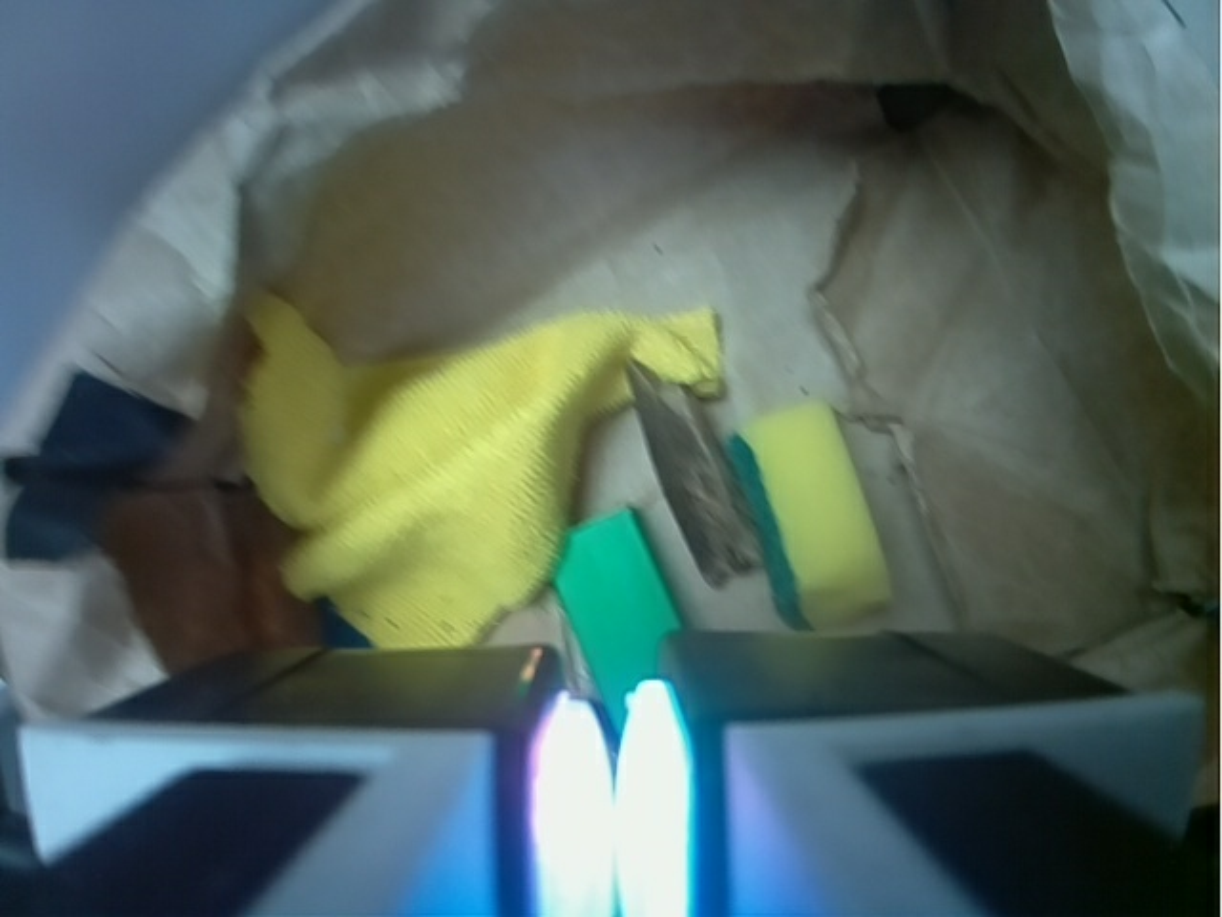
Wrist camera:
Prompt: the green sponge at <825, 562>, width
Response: 27 mm.

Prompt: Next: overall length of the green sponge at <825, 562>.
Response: 54 mm.

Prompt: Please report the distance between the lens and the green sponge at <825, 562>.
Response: 156 mm.

